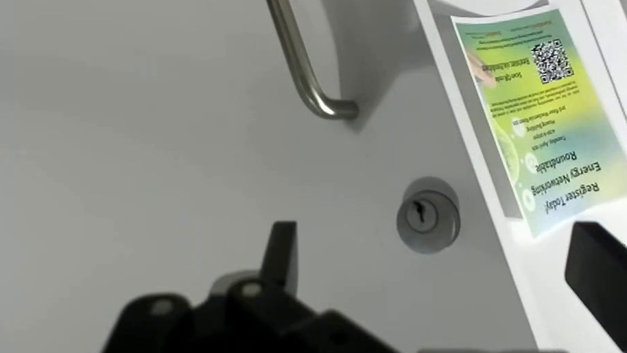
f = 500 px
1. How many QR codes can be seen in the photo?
Just one
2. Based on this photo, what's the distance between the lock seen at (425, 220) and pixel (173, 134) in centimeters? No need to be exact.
14 cm.
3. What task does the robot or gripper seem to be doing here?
It seems to be approaching a door or drawer front, perhaps to open it.
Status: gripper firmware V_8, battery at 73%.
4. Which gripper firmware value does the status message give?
The gripper firmware value is V_8.
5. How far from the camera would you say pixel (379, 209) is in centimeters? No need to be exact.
19 cm.
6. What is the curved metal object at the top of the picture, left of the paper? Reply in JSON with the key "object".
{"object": "handle"}
